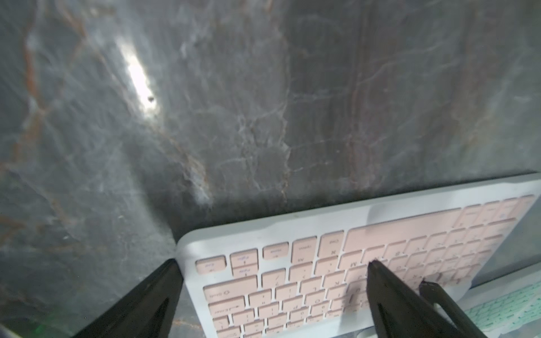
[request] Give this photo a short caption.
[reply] Pink-keyed keyboard on grey marble
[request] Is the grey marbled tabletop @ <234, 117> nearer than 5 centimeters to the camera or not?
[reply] No.
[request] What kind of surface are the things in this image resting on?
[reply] They are on a dark grey marbled surface with pale and brownish veins.
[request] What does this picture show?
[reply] A white keyboard with pale pink keys lies on a dark grey marbled surface, with two dark gripper fingers at the bottom edge and a pale green object partly in view at the lower right.
